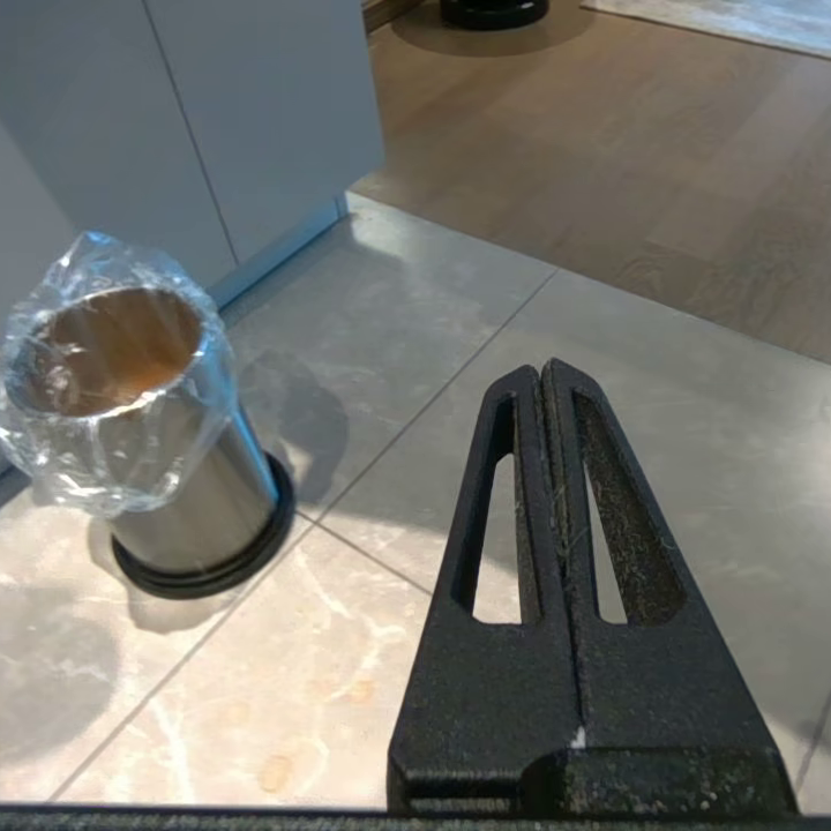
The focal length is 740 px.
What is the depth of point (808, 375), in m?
1.032
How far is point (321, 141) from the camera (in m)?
1.128
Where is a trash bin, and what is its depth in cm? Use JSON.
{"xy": [122, 428], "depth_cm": 66.3}
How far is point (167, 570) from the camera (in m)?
0.848
